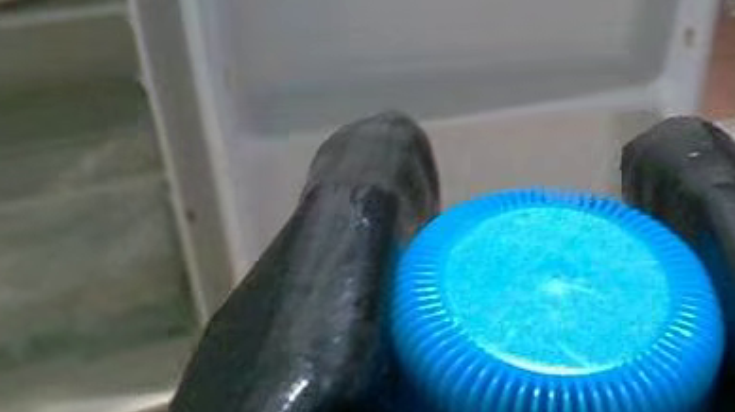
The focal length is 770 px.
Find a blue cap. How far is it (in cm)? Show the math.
Position in the image: (556, 322)
Endpoints: (399, 367), (717, 367)
Apparent size = 717 − 399 = 318 px
Actual size ≈ 2.7 cm
Distance from the camera = focal length × actual size / apparent size = 770 × 2.7 / 318 = 6.5 cm
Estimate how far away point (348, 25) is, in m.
0.543
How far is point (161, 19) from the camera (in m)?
0.580
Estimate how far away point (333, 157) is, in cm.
8.4
